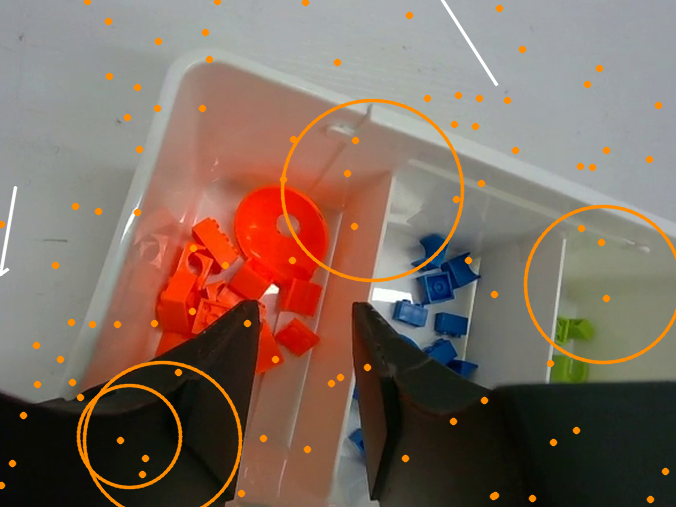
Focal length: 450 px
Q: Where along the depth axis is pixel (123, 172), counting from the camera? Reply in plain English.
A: Pixel (123, 172) is at a depth of 21.6 centimeters.
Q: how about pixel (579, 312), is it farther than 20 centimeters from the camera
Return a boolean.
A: true
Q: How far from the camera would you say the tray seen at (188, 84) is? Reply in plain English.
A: Along the camera's viewing axis, the tray seen at (188, 84) is 14.4 centimeters out.
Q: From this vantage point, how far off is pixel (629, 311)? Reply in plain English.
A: From the lens, pixel (629, 311) is about 25.0 centimeters away.
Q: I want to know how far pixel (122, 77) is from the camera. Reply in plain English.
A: Pixel (122, 77) has a depth from the camera of 22.4 centimeters.
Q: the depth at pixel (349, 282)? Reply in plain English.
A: From the viewpoint of this photo, pixel (349, 282) is 19.4 centimeters away.
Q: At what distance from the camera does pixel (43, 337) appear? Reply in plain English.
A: Along the camera's viewing axis, pixel (43, 337) is 19.4 centimeters out.
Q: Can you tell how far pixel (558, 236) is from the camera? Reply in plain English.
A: From the viewpoint of this photo, pixel (558, 236) is 20.5 centimeters away.
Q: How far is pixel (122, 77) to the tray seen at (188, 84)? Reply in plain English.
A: The segment joining pixel (122, 77) and the tray seen at (188, 84) has a length of 10.6 centimeters.
